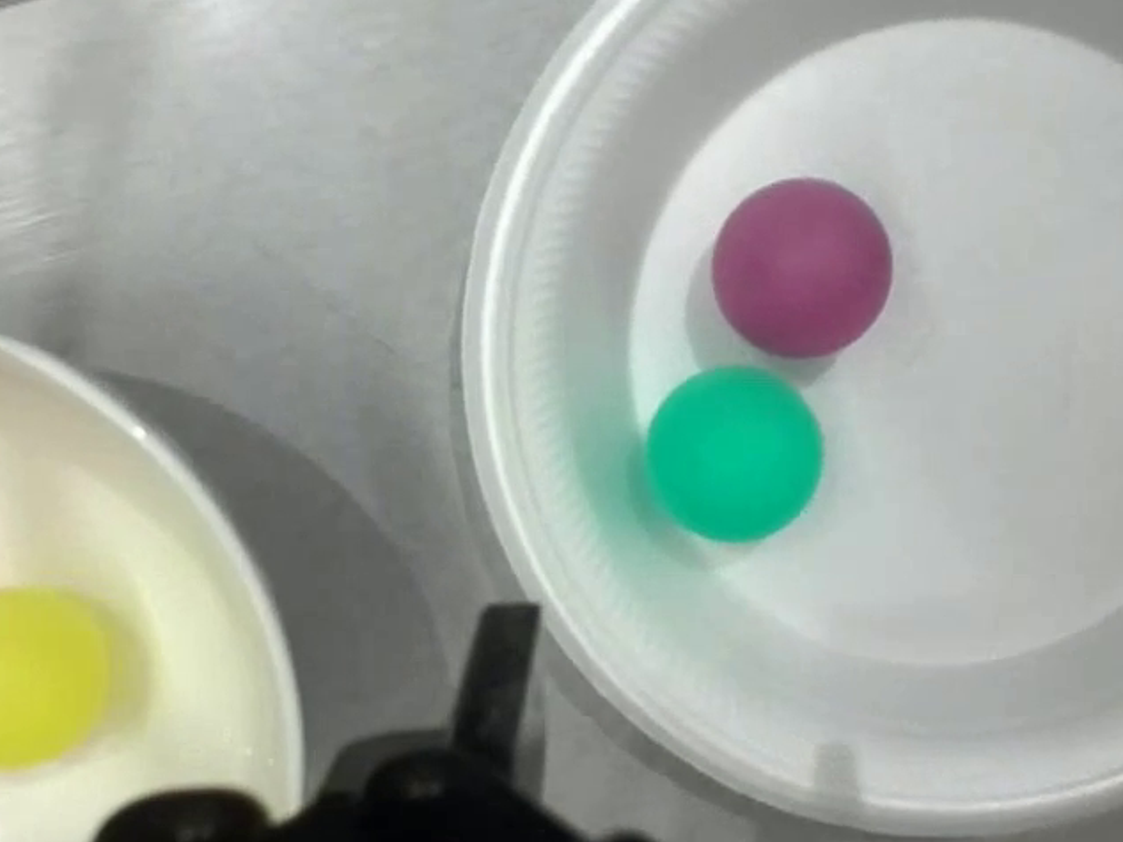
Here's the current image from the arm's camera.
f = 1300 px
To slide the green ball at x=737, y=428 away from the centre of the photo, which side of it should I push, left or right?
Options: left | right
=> left
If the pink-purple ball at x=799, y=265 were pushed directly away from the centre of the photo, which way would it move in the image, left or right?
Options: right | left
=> right
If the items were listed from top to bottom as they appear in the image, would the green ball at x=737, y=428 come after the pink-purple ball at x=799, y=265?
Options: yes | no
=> yes
